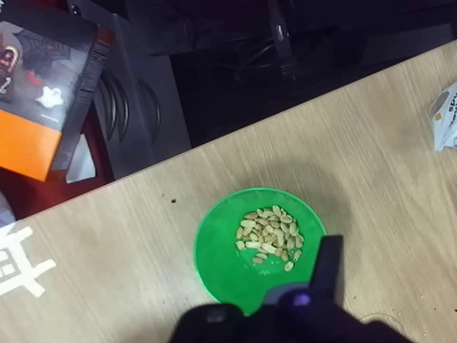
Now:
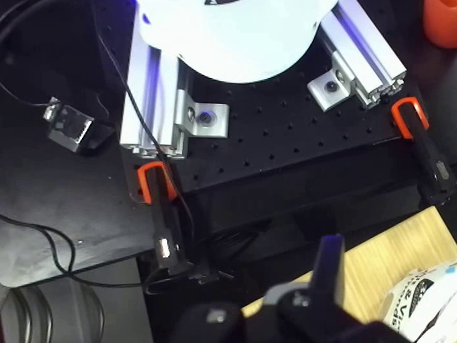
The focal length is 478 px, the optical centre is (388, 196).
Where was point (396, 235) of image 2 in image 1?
[449, 50]
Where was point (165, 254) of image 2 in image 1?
[281, 38]
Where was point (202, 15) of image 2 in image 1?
out of view
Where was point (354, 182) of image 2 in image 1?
out of view
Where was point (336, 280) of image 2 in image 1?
on the gripper
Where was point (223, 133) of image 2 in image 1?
out of view
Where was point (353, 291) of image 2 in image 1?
[410, 91]
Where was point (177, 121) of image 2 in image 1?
out of view
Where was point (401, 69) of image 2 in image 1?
out of view
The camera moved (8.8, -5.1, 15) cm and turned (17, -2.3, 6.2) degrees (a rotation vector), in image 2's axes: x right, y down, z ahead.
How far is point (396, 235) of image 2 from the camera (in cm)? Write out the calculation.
In image 1: (449, 50)
Lens distortion: small
Corrected for the turn = (449, 50) rotated by (-17, 2.3, -6.2) degrees = (457, 189)
Parallax in x = 457 - 396 = 61 px
Pixels from centre = 457 - 388 = 69 px
Depth = (focal length * move right - pixels from centre * move ahead) / parallax = (478 * 8.8 - 69 * 15) / 61 = (4206.4 - 1035) / 61 = 3171.4 / 61 = 52.0 cm
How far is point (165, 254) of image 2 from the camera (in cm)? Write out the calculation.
In image 1: (281, 38)
Lens distortion: small
Corrected for the turn = (281, 38) rotated by (-17, 2.3, -6.2) degrees = (298, 196)
Parallax in x = 298 - 165 = 133 px
Pixels from centre = 298 - 388 = -90 px
Depth = (focal length * move right - pixels from centre * move ahead) / parallax = (478 * 8.8 - (-90) * 15) / 133 = (4206.4 - (-1350)) / 133 = 5556.4 / 133 = 41.8 cm
